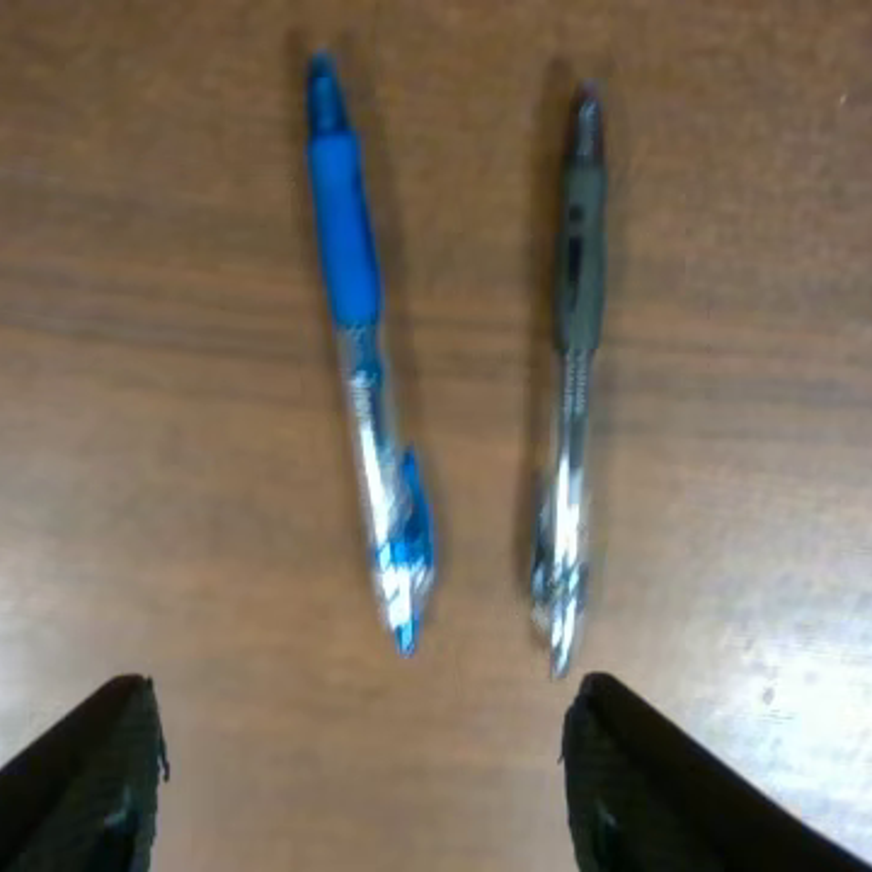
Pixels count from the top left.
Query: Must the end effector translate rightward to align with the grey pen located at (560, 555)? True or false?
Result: true
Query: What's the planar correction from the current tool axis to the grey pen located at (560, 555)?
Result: right by 4.6 centimetres / down by 4.1 centimetres
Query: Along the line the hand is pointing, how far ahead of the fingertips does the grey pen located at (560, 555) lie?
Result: around 9.3 centimetres
